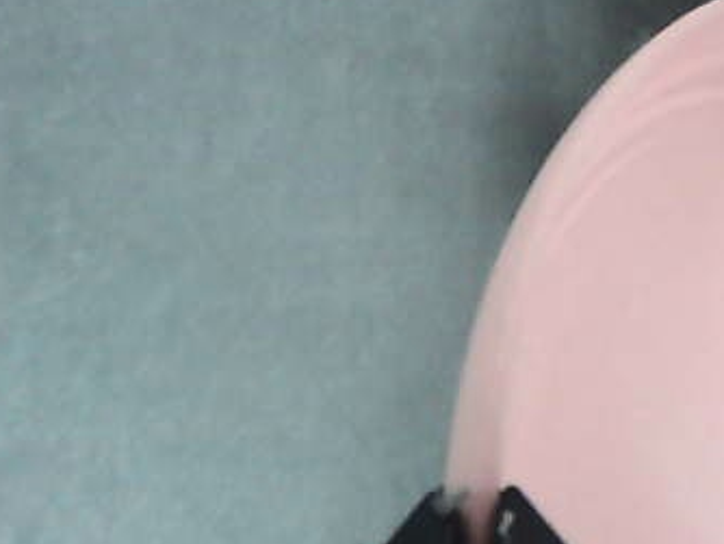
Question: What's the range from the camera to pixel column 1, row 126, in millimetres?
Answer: 438

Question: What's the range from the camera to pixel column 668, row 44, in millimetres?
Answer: 140

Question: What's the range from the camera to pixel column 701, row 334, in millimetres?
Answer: 150

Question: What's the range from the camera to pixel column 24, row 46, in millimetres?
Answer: 440

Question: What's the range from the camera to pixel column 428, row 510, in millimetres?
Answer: 115

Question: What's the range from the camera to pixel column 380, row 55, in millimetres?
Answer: 402

